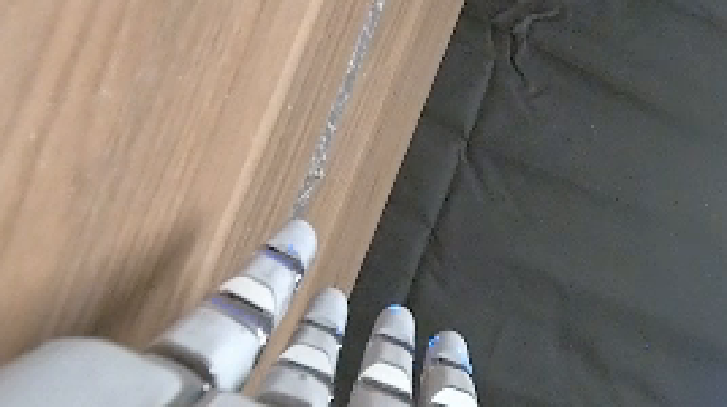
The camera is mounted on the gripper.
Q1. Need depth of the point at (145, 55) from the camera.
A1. Estimated at 16.0 cm.

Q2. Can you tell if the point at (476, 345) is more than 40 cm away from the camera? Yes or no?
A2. yes

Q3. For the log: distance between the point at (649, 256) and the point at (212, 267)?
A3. Straight line: 45.6 cm.

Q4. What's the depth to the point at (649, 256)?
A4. Close to 55.2 cm.

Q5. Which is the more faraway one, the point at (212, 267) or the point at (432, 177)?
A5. The point at (432, 177) lies farther out.

